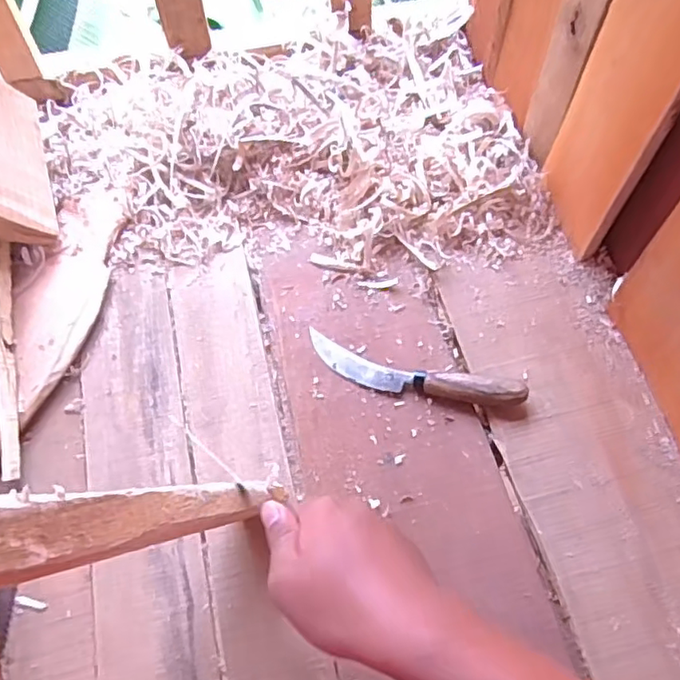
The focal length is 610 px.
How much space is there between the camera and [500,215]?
0.653 meters

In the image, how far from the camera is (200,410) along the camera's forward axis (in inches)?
22.53

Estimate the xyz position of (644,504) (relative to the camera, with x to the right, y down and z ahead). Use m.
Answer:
(0.254, 0.138, 0.513)

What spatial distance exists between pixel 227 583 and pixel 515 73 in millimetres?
604

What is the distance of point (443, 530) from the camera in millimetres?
515

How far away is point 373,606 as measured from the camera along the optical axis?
12.75 inches

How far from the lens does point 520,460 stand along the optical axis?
1.774 feet

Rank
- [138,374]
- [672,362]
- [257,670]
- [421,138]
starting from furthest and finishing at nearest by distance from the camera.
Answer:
[421,138] > [138,374] > [672,362] > [257,670]

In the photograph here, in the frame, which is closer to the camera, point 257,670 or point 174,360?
point 257,670

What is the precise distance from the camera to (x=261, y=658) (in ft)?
1.534

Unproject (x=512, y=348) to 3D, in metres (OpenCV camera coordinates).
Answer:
(0.167, 0.008, 0.592)

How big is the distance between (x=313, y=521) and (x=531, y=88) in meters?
0.530

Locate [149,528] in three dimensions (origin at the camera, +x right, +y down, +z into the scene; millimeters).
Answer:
(-94, 93, 303)

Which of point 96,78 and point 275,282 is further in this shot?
point 96,78

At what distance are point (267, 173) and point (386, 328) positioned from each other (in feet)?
0.734

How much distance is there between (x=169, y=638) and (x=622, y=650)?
348mm

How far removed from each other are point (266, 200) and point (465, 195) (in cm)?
21.7

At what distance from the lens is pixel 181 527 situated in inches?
13.19

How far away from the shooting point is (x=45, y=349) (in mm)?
582

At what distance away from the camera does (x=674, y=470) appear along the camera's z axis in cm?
52.8

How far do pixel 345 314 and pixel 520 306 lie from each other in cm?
17.4

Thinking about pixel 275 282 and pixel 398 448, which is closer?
pixel 398 448

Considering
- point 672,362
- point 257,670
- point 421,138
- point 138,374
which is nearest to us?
point 257,670
